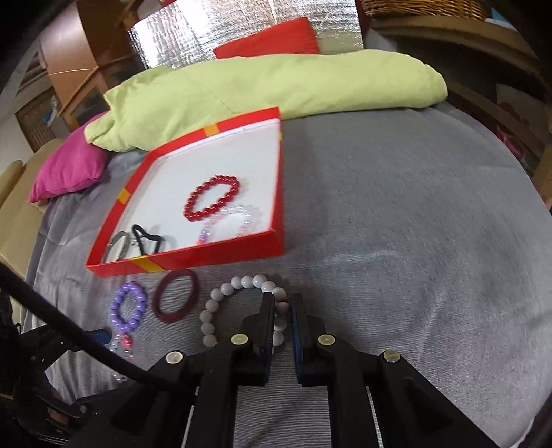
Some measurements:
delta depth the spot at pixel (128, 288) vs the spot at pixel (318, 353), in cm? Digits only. 10.3
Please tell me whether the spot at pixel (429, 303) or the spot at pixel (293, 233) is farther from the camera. spot at pixel (293, 233)
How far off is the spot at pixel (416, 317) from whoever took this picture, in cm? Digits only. 11.1
